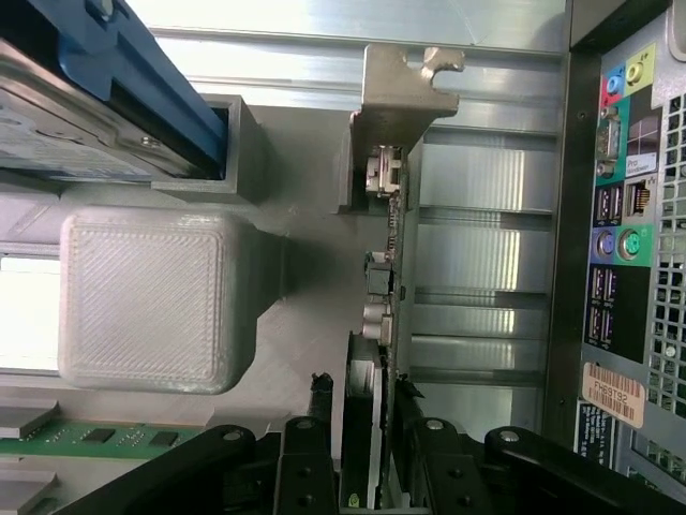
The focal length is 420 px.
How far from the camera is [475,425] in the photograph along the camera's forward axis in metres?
0.213

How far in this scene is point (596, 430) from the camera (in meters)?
0.198

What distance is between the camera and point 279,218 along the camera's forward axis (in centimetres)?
20.3

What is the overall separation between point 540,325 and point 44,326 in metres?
0.234

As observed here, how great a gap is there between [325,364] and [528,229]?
12.2cm

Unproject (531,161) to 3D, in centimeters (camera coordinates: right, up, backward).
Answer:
(9.5, 5.1, -21.0)

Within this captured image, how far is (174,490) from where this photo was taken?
0.080 m

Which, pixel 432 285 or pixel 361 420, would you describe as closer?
pixel 361 420

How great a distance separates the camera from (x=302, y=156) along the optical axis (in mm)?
202

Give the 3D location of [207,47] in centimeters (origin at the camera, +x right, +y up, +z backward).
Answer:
(-6.6, 10.6, -20.7)

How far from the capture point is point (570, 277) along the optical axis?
196mm

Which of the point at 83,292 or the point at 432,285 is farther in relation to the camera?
the point at 432,285

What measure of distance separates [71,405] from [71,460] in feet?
0.119

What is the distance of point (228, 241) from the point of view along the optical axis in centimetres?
6.3

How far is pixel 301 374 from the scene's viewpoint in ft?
0.677

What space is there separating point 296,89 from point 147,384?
0.584 feet

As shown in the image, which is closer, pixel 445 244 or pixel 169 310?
pixel 169 310
